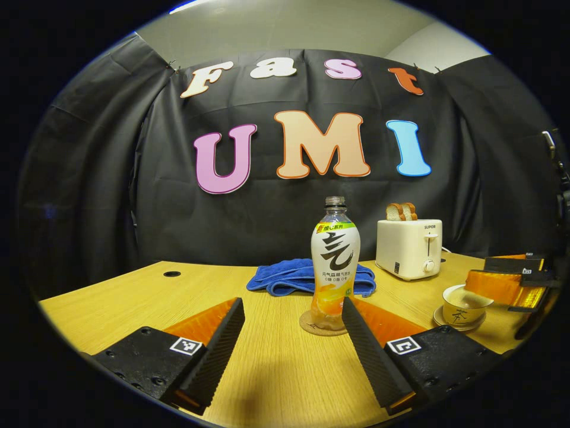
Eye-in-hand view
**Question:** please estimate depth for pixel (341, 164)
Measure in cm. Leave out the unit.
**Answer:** 71.1

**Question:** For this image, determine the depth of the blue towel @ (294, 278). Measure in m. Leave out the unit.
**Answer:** 0.387

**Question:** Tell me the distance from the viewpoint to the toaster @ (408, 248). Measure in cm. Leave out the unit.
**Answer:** 38.7

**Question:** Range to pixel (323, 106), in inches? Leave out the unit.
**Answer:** 28.8

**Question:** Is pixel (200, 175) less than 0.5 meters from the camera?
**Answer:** nope

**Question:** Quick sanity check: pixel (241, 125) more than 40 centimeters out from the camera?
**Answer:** yep

